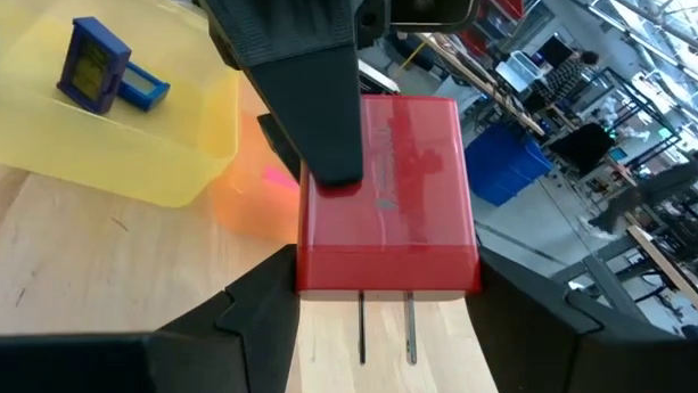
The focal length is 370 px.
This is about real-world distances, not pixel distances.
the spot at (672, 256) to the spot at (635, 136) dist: 3.36 m
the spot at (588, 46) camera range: 4.83 m
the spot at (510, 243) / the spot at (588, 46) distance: 3.46 m
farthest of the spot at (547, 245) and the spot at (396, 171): the spot at (547, 245)
